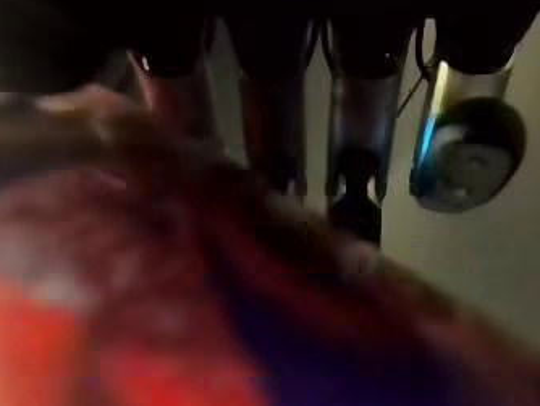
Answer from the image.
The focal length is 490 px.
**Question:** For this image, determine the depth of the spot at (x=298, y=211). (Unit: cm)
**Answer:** Close to 9.2 centimetres.

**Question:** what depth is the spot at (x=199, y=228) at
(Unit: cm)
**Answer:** The spot at (x=199, y=228) sits about 8.2 centimetres away.

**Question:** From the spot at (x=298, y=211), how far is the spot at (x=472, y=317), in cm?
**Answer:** I get 5.3 centimetres.

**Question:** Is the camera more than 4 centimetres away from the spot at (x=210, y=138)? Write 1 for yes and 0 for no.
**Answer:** 1

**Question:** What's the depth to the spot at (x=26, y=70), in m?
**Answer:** Approximately 0.071 metres.

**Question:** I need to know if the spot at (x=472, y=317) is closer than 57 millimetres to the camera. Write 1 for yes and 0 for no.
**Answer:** 0

